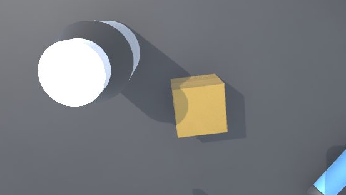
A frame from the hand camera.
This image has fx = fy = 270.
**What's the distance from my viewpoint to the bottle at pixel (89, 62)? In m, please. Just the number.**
0.116

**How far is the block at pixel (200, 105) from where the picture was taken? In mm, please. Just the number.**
191

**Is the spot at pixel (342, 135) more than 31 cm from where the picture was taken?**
no

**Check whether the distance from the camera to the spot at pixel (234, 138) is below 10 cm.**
no

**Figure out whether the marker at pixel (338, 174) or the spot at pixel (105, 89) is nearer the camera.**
spot at pixel (105, 89)

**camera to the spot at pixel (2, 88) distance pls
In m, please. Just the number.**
0.219

